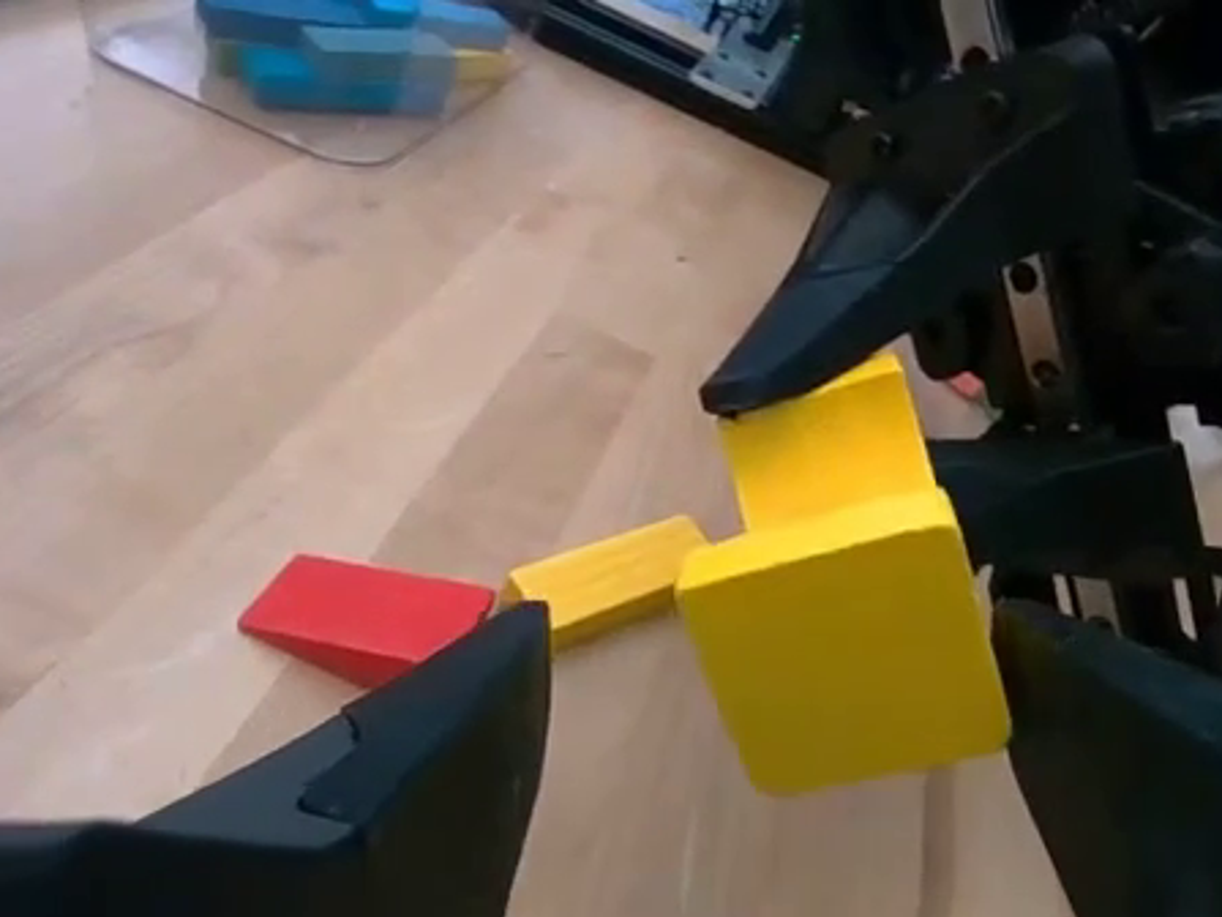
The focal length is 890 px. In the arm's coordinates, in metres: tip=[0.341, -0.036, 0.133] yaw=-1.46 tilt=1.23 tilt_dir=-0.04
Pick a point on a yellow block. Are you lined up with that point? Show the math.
Yellow block: pixel (827, 601)
Spot straight below the gripper: (763, 655)
Error right in the image ≈ -0.002 m
Error up in the image ≈ -0.008 m (measured in the arm's xy plane; from this camera angle, the point appears above the landing spot)
Image right, in the arm's axes = (cos(yaw), sin(yaw)) = (cos(-1.46), sin(-1.46)) = (0.111, -0.994)
Image up, in the arm's axes = (-sin(yaw), cos(yaw)) = (0.994, 0.111)
Move = error right × image right + error up × image up = -0.002 × (0.111, -0.994) + (-0.008) × (0.994, 0.111) = (-0.008, 0.001) m
New position = tip + move = (0.341, -0.036) + (-0.008, 0.001) = (0.333, -0.035) m
Length of the move = √((-0.008)² + 0.001²) = 0.008 m
Lined up (within 0.02 m)? 0.008 < 0.02, so yes
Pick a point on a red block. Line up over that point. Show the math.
Red block: pixel (350, 615)
Spot straight below the gripper: (763, 655)
Error right in the image ≈ -0.058 m
Error up in the image ≈ 0.088 m
Image right, in the arm's axes = (cos(yaw), sin(yaw)) = (cos(-1.46), sin(-1.46)) = (0.111, -0.994)
Image up, in the arm's axes = (-sin(yaw), cos(yaw)) = (0.994, 0.111)
Move = error right × image right + error up × image up = -0.058 × (0.111, -0.994) + 0.088 × (0.994, 0.111) = (0.081, 0.067) m
New position = tip + move = (0.341, -0.036) + (0.081, 0.067) = (0.422, 0.031) m
Length of the move = √(0.081² + 0.067²) = 0.105 m
Already lined up (within 0.02 m)? 0.105 ≥ 0.02, so no
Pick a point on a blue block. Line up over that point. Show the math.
Blue block: pixel (287, 85)
Spot straight below the gripper: (763, 655)
Error right in the image ≈ -0.168 m
Error up in the image ≈ 0.373 m
Image right, in the arm's axes = (cos(yaw), sin(yaw)) = (cos(-1.46), sin(-1.46)) = (0.111, -0.994)
Image up, in the arm's axes = (-sin(yaw), cos(yaw)) = (0.994, 0.111)
Move = error right × image right + error up × image up = -0.168 × (0.111, -0.994) + 0.373 × (0.994, 0.111) = (0.352, 0.208) m
New position = tip + move = (0.341, -0.036) + (0.352, 0.208) = (0.693, 0.172) m
Length of the move = √(0.352² + 0.208²) = 0.409 m
Already lined up (within 0.02 m)? 0.409 ≥ 0.02, so no
